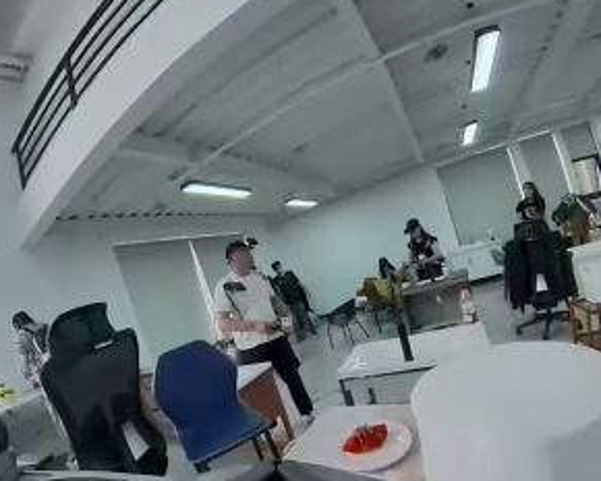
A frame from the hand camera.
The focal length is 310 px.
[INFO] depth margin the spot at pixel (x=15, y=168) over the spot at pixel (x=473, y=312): 1.6 m.
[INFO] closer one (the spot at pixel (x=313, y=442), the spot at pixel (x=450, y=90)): The spot at pixel (x=313, y=442).
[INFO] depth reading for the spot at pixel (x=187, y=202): 4.5 m.
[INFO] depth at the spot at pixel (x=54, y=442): 2.3 m.
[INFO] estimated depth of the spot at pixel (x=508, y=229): 4.8 m.
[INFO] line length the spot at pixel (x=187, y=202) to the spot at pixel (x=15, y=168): 2.3 m.
